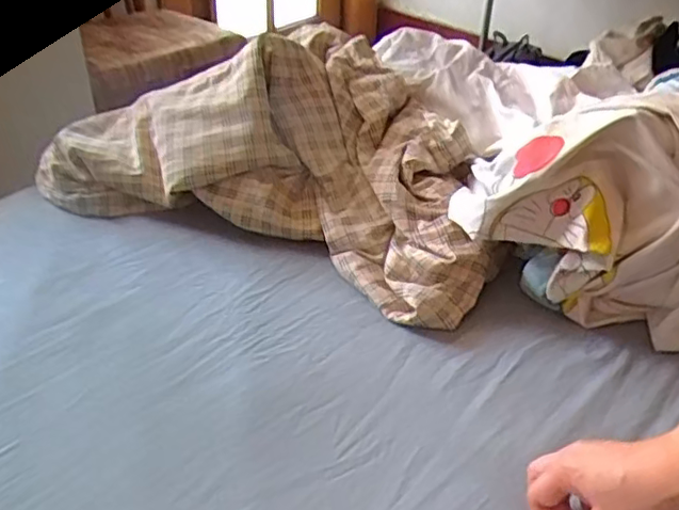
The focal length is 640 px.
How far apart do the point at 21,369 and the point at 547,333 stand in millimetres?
551

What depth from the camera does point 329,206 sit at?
80.7 cm

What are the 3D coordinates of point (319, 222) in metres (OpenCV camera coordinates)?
(-0.025, -0.041, 0.802)

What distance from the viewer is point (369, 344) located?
68.5cm

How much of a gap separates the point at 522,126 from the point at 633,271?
0.305 meters

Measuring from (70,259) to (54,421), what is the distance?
0.236 metres

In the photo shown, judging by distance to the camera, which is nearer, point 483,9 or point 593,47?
point 593,47

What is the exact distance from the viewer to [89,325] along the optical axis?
0.678 metres

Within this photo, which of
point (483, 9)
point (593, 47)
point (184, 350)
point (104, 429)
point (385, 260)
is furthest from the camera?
point (483, 9)

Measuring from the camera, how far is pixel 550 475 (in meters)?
0.502

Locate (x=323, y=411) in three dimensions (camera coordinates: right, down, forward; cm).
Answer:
(-1.5, 14.9, 61.5)

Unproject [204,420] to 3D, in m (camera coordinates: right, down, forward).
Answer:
(-0.126, 0.155, 0.599)

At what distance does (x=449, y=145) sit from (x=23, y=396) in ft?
1.859

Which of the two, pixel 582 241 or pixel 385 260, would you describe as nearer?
pixel 582 241

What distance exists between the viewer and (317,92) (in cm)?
86.0

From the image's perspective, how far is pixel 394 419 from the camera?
2.007 feet

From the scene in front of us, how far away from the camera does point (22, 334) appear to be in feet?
2.225

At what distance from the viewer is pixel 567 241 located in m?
0.645

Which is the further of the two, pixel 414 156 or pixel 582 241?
pixel 414 156

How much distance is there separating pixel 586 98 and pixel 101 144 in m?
0.709

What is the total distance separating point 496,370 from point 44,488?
43.8 cm

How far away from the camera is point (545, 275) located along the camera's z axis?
70.6 centimetres

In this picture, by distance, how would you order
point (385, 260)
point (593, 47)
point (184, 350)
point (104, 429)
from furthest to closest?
point (593, 47)
point (385, 260)
point (184, 350)
point (104, 429)
